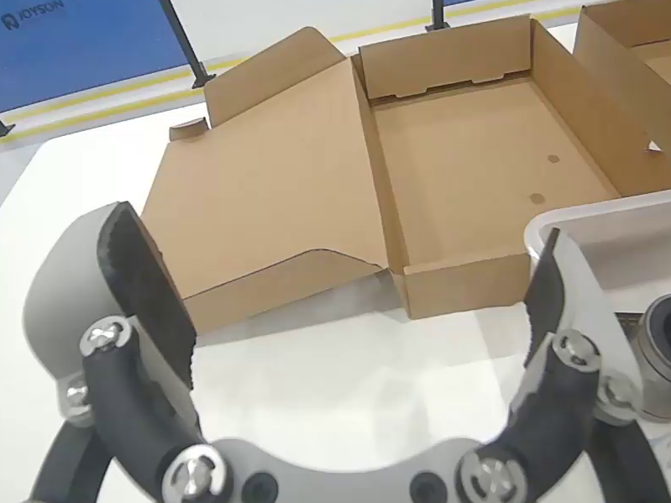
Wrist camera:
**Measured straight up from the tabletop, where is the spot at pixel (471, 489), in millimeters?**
221 mm

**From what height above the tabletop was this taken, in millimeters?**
292 mm

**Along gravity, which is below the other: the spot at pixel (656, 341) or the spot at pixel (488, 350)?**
The spot at pixel (488, 350)

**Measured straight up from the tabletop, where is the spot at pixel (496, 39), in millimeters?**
53 mm

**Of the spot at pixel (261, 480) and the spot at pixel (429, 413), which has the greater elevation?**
The spot at pixel (261, 480)

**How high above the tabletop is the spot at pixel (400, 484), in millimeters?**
219 mm

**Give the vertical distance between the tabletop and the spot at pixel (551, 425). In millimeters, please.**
207 mm

